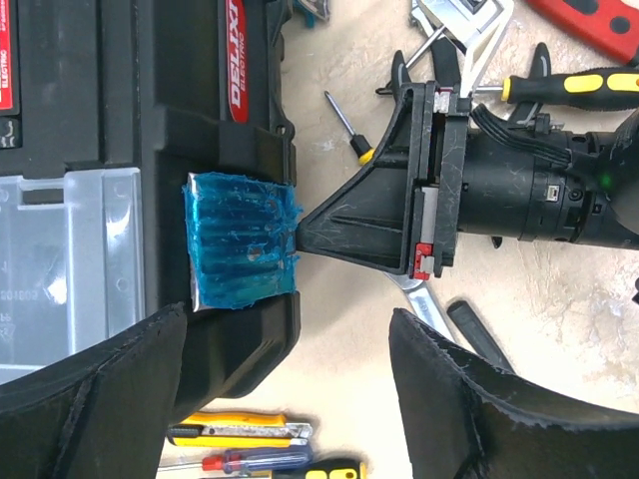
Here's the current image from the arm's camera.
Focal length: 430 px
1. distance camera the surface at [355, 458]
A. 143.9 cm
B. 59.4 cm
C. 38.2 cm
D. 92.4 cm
C.
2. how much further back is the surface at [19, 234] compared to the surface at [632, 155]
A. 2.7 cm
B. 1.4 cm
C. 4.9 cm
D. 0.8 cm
C.
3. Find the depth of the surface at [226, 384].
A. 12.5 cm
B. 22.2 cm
B.
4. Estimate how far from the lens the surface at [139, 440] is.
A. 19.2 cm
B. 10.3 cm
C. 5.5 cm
B.
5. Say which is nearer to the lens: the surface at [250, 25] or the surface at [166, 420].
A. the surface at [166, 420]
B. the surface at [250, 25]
A.
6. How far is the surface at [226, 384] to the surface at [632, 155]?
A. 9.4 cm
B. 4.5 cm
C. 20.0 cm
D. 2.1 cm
C.
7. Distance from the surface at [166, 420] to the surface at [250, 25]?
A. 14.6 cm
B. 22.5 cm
B.
